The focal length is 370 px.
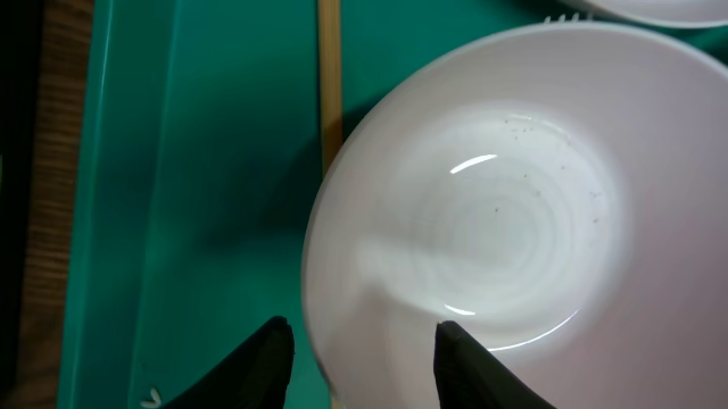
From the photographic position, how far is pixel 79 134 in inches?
4.70

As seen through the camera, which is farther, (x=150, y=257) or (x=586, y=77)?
(x=150, y=257)

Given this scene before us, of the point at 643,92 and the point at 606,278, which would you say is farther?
the point at 606,278

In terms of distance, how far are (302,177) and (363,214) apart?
0.03 metres

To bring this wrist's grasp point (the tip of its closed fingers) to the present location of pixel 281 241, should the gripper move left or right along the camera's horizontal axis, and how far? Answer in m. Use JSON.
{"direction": "left", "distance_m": 0.029}

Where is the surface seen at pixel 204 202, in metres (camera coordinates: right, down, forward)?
(-0.055, -0.001, 0.125)

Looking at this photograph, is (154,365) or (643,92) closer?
(643,92)

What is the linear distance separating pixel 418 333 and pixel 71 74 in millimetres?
140

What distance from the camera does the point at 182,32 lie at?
0.12m

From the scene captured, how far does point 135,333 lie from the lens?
0.13 m

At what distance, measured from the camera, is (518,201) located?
0.405ft

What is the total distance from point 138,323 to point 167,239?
3.2cm

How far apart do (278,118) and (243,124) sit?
0.01m

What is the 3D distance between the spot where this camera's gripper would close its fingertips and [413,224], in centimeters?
4.2

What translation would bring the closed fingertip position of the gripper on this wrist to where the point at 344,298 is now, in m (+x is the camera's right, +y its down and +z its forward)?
(-0.005, -0.007, 0.012)

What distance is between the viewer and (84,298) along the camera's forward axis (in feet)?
0.37

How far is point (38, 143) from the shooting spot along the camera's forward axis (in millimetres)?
118

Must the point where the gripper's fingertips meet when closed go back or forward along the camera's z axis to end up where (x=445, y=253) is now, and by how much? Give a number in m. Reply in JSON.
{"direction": "forward", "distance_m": 0.030}

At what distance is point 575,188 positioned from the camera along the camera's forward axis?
0.396 ft

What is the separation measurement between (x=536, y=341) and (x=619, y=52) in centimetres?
9.8

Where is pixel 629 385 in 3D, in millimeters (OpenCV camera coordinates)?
(80, 55, 111)

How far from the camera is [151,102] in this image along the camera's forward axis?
116 mm

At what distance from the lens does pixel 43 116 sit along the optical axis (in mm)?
117

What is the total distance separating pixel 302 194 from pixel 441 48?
0.230ft

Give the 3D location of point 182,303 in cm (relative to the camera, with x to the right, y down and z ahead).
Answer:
(-6.5, 3.5, 13.0)
